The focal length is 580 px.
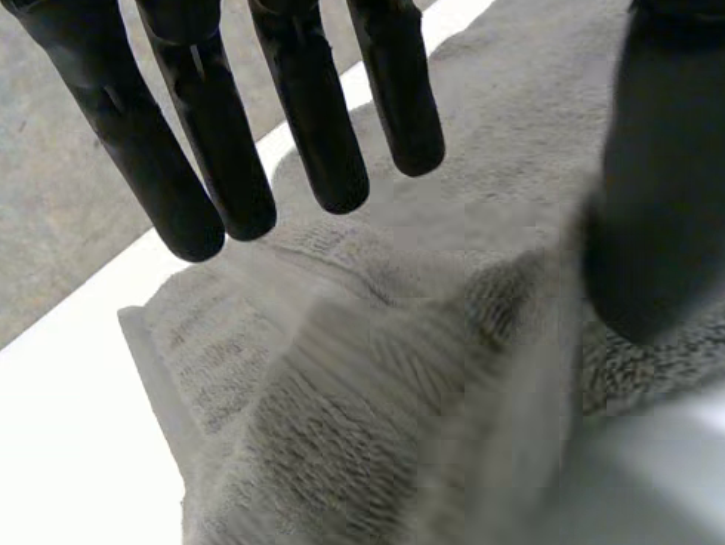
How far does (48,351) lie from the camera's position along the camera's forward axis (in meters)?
0.54

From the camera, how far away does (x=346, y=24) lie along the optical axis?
0.68 m

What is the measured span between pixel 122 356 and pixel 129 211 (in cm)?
22.0

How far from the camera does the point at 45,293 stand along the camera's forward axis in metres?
0.61

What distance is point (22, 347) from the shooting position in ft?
1.89

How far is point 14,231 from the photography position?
58.3 centimetres

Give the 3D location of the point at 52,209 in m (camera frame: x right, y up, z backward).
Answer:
(-0.315, 0.064, -0.593)

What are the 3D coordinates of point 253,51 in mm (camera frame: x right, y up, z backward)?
(-119, 243, -640)

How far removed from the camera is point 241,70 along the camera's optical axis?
2.102 feet

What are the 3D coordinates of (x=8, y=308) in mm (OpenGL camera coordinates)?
(-363, -37, -596)

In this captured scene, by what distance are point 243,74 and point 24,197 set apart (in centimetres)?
25.8

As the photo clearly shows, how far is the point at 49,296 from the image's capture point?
610mm

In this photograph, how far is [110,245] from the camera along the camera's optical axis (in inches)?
24.57

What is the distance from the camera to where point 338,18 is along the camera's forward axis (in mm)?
672
